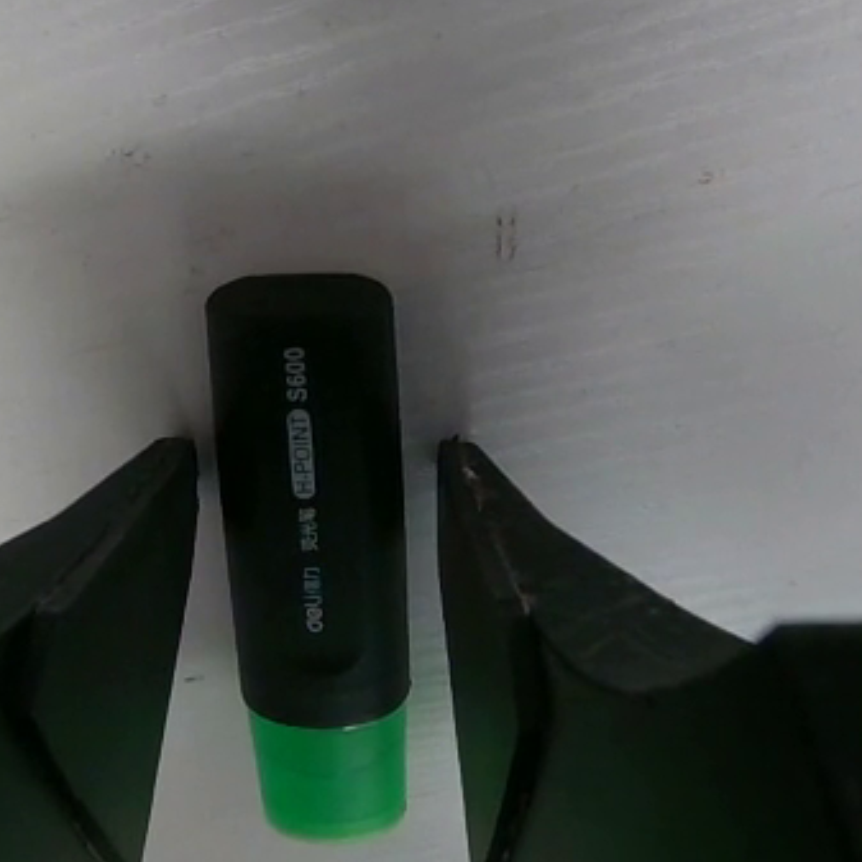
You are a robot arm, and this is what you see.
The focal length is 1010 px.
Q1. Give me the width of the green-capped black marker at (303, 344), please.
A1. 2.6 centimeters

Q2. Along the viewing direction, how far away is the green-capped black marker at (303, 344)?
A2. 12.7 centimeters

